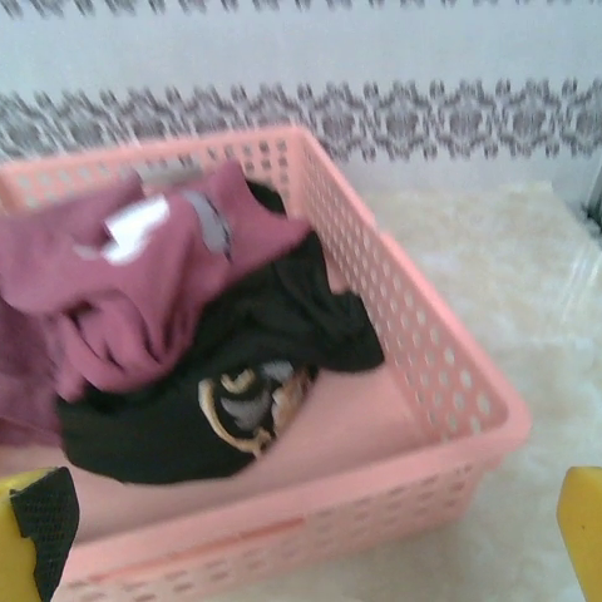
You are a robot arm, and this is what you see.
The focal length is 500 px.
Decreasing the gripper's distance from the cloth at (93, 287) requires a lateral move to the left.
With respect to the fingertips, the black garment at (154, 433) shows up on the left side of the frame.
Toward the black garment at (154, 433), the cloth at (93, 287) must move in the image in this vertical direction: down.
